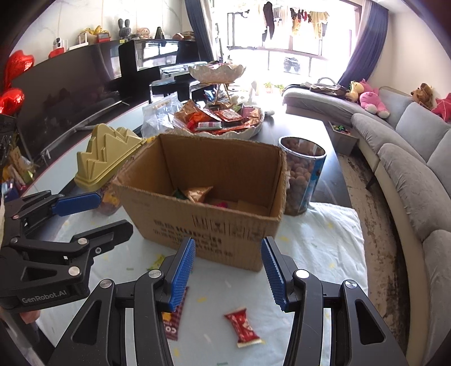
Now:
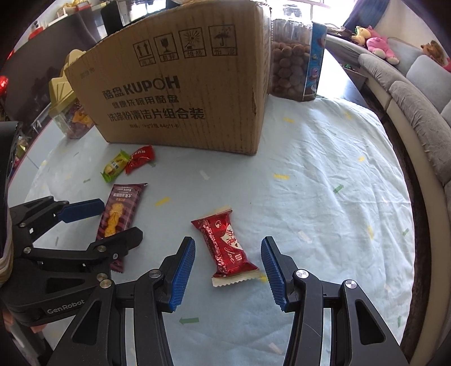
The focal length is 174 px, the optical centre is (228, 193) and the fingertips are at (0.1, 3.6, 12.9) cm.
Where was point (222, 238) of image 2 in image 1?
[242, 325]
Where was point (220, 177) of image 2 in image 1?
[238, 286]
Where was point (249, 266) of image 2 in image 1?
[256, 337]
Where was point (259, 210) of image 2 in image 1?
[261, 307]
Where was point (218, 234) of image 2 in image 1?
[240, 323]
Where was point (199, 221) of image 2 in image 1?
[229, 315]
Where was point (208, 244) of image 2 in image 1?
[234, 327]
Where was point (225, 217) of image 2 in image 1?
[243, 313]
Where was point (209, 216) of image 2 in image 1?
[234, 312]
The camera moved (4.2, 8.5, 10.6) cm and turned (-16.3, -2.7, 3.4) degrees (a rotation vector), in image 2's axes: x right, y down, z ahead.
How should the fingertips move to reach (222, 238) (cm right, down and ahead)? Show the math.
Match in image 1: (242, 325)
Lens distortion: too large to triangulate
Estimated depth ≈ 11.8 cm
Right of the camera = (x - centre x) × depth / focal length = (222 - 228) × 11.8 / 174 = -0.4 cm
Down from the camera = (y - centre y) × depth / focal length = (238 - 193) × 11.8 / 174 = 3.1 cm
Offset = (right, down, depth) - fingertips = (-0.4, 3.1, 11.8) - (0.1, 3.6, 12.9) = (-0.5, -0.5, -1.1) cm
Between the fingers? yes
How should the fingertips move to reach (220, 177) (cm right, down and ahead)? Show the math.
Match in image 1: (238, 286)
Lens distortion: too large to triangulate
Estimated depth ≈ 16.6 cm
Right of the camera = (x - centre x) × depth / focal length = (220 - 228) × 16.6 / 174 = -0.8 cm
Down from the camera = (y - centre y) × depth / focal length = (177 - 193) × 16.6 / 174 = -1.5 cm
Offset = (right, down, depth) - fingertips = (-0.8, -1.5, 16.6) - (0.1, 3.6, 12.9) = (-0.9, -5.1, 3.7) cm
Between the fingers? no
